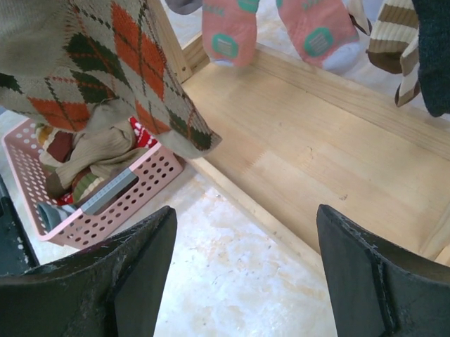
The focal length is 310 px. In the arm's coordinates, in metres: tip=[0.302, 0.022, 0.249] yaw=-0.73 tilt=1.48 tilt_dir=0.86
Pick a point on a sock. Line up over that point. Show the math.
Sock: at (315, 19)
Spot straight below the gripper: (300, 307)
Offset right in the picture: about 0.069 m
Offset up in the picture: about 0.367 m
Picture right, in the arm's axes = (cos(yaw), sin(yaw)) = (cos(-0.73), sin(-0.73)) = (0.745, -0.667)
Picture up, in the arm's axes = (-sin(yaw), cos(yaw)) = (0.667, 0.745)
Move = offset right * picture right + offset up * picture up = 0.069 * (0.745, -0.667) + 0.367 * (0.667, 0.745) = (0.296, 0.227) m
Goal = tip + move = (0.302, 0.022) + (0.296, 0.227) = (0.598, 0.249) m
Length of the move = sqrt(0.296^2 + 0.227^2) = 0.373 m
Lined up to begin with (within 0.02 m)? 0.373 >= 0.02, so no
